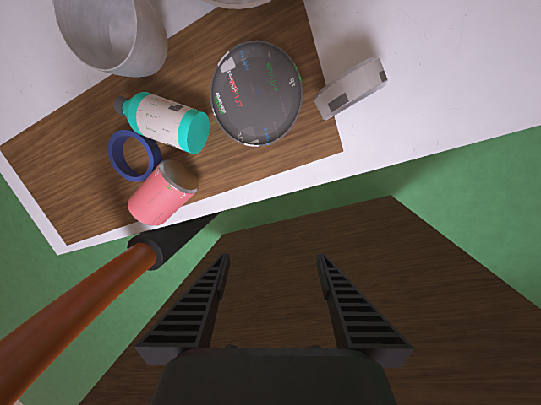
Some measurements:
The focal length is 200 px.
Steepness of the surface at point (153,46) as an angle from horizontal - 84°
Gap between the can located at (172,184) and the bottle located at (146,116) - 2.6 centimetres
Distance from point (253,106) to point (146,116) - 15.9 centimetres
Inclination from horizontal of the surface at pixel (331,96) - 37°
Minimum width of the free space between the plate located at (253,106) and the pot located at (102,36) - 8.4 centimetres
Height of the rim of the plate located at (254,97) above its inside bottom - 1.2 centimetres
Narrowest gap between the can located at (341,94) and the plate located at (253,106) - 2.3 centimetres
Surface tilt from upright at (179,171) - 0°
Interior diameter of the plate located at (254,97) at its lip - 14.1 centimetres
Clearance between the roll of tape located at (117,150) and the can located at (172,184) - 1.0 centimetres
